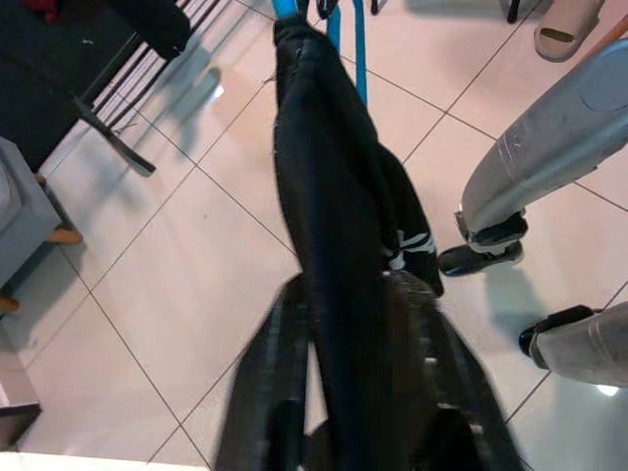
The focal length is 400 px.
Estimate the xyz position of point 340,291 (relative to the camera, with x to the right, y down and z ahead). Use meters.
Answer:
(0.005, 0.012, 0.083)

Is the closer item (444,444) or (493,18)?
(444,444)

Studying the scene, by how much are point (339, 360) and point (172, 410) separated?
44.73 inches

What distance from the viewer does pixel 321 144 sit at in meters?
0.11

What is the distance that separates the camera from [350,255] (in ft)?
0.30

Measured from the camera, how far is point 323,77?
0.12 m

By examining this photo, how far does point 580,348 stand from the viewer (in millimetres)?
460

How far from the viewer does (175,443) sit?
101.7 centimetres

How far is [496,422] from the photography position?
0.218 feet

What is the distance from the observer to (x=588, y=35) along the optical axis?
1.00 m

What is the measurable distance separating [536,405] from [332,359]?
36.21 inches

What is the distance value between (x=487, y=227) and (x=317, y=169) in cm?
55.6

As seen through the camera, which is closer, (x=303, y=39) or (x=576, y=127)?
(x=303, y=39)

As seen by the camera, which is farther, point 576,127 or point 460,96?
point 460,96

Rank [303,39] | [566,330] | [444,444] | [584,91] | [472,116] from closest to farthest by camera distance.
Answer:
[444,444], [303,39], [584,91], [566,330], [472,116]

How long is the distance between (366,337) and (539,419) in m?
0.92

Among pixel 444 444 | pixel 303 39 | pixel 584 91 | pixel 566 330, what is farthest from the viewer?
pixel 566 330

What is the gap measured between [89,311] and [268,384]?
1.36m

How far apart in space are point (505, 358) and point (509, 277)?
17.6 centimetres

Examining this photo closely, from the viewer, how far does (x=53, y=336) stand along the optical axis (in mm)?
1235

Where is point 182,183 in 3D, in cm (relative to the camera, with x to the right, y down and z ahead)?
(-43.5, -15.9, 126.7)

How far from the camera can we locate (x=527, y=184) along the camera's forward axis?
44.0cm

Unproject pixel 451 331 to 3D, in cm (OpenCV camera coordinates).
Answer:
(2.8, 2.0, 8.2)
